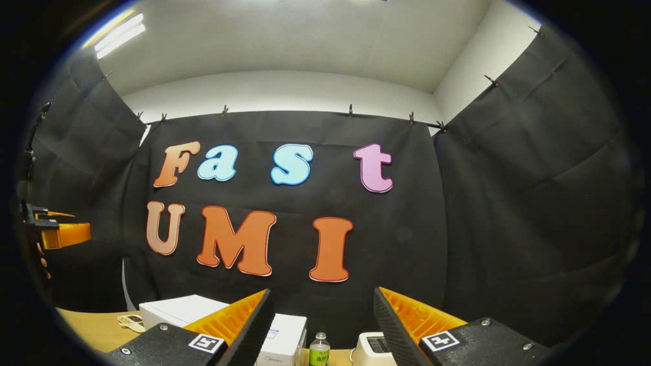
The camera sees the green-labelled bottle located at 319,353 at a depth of 40.4 cm.
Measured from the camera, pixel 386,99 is 202.0 cm away.
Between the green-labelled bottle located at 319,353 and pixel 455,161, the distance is 112.6 cm.
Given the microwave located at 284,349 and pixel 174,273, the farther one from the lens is pixel 174,273.
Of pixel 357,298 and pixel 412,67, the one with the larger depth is pixel 412,67.
